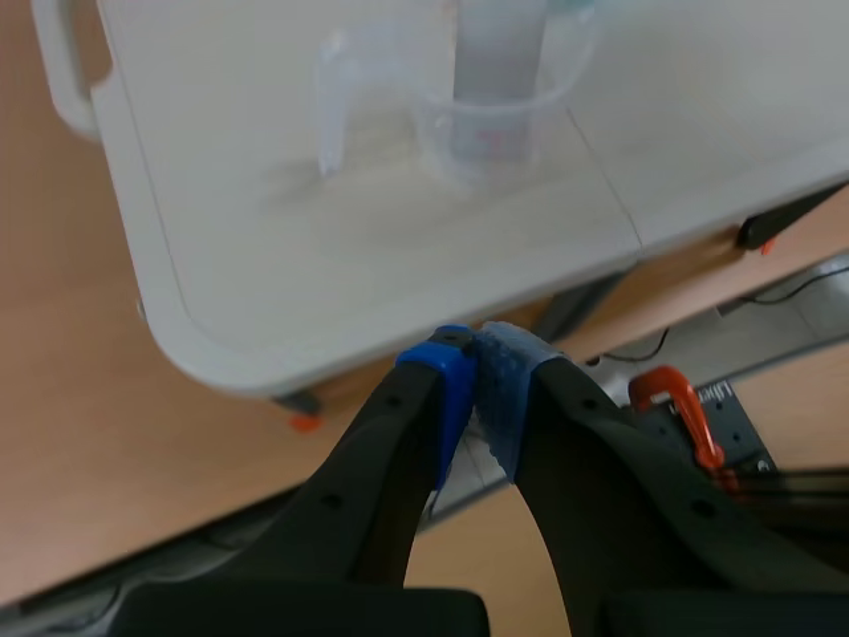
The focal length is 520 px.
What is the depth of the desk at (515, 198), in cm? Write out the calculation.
Actual size ≈ 41.9 cm
Edges: (118, 198), (795, 198)
Apparent size = 795 - 118 = 677 px
Depth = focal length * actual size / apparent size = 520 * 41.9 / 677 = 32.2 cm
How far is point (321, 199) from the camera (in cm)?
31.1
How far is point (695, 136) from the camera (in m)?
0.327
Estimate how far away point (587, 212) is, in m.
0.310
